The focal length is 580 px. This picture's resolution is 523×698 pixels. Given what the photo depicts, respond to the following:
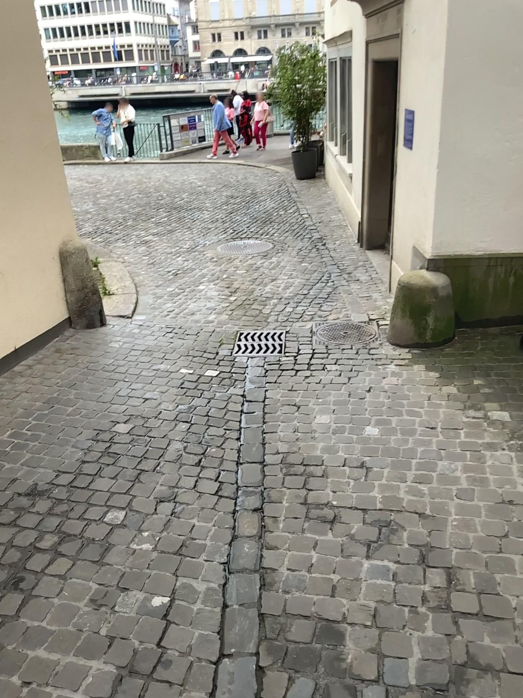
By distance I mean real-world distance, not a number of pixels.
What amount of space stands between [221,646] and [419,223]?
3518mm

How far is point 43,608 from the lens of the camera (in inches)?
79.1

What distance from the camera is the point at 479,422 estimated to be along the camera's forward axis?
9.89ft

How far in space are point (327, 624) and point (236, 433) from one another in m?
1.34

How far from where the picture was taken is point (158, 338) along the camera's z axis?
445 centimetres

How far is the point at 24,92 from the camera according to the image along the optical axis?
12.5 ft

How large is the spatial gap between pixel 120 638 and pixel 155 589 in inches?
9.0

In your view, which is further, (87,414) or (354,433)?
(87,414)

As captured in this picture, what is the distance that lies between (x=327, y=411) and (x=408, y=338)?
111 cm

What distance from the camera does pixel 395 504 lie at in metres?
2.45

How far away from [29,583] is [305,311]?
10.9 ft

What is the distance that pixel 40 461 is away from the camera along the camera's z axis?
2.86 meters

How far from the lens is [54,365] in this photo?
13.0 ft

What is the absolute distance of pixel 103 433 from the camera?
3.11 metres

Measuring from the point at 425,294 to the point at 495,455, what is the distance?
5.06 ft

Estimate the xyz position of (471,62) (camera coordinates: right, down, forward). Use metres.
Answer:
(1.29, -1.70, 3.55)

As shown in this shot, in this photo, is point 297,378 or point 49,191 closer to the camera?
point 297,378

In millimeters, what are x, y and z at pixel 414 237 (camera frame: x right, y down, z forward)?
(1217, -824, 4594)

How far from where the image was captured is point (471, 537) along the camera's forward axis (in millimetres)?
2217

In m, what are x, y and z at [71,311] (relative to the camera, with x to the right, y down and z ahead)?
(-1.48, -0.24, 4.54)

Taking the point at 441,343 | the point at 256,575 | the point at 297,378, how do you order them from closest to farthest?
1. the point at 256,575
2. the point at 297,378
3. the point at 441,343

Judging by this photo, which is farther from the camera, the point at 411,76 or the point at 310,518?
the point at 411,76

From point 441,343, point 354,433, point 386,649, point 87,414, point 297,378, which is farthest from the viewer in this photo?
point 441,343
